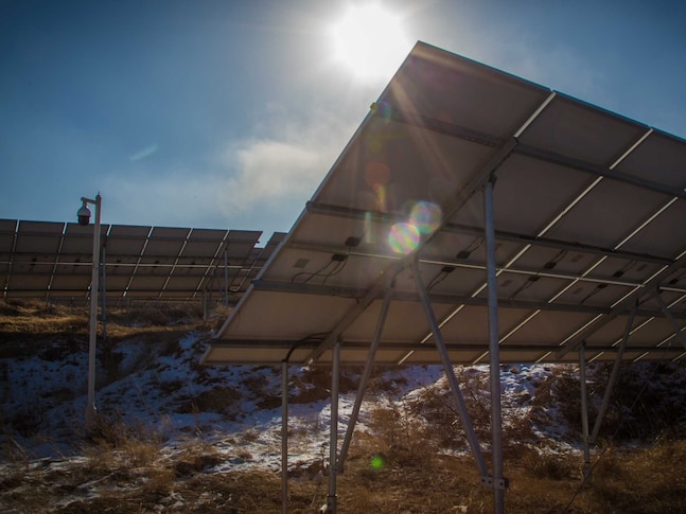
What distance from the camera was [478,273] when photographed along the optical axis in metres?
8.24

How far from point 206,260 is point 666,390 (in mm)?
18654

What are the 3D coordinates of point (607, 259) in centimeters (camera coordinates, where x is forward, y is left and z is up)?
(851, -447, -4)

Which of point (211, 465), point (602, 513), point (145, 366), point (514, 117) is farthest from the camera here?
point (145, 366)

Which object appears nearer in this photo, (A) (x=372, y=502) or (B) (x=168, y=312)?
(A) (x=372, y=502)

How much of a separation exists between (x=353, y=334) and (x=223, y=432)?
22.6 feet

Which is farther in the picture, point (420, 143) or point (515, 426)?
point (515, 426)

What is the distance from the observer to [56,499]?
8743mm

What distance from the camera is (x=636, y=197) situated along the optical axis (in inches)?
290

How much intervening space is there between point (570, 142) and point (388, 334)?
177 inches

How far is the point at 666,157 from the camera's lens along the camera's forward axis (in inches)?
271

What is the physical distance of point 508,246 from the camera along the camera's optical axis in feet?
24.8

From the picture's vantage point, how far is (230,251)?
2247 centimetres

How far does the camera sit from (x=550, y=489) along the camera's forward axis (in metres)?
10.0

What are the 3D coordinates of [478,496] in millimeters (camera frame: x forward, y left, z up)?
(9175, -2436, -4295)

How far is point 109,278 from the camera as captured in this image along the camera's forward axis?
21.9 m

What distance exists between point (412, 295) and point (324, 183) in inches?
100

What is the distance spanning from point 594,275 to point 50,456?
11.7m

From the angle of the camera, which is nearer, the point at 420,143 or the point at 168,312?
the point at 420,143

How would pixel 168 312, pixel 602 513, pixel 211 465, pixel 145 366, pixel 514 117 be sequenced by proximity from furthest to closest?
pixel 168 312, pixel 145 366, pixel 211 465, pixel 602 513, pixel 514 117

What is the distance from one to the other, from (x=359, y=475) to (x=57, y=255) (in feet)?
50.3

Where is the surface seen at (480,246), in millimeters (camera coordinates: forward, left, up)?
(7539, -2034, 157)

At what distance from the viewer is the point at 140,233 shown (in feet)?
66.6
